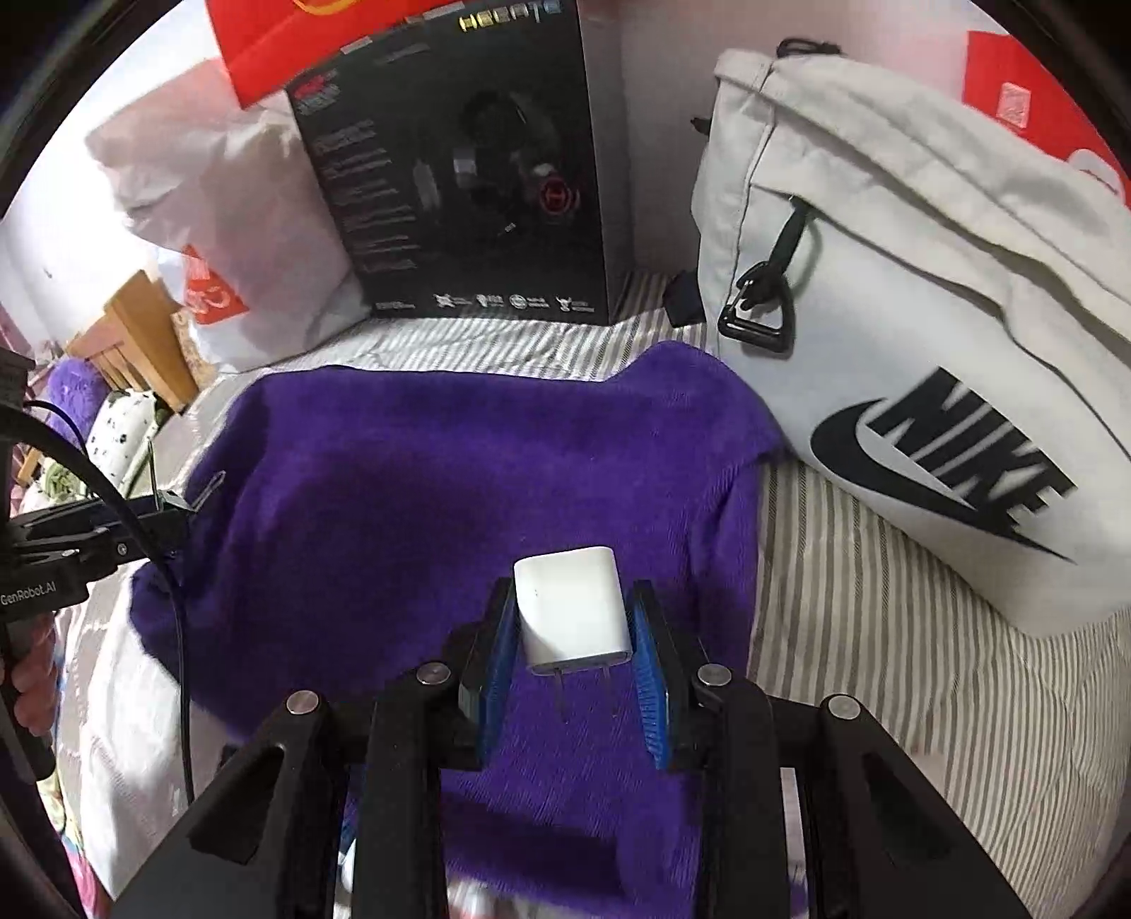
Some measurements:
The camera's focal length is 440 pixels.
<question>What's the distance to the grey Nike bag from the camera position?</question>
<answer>About 106mm</answer>
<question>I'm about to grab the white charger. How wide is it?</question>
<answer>About 26mm</answer>
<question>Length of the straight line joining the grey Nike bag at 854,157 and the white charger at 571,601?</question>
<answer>About 187mm</answer>
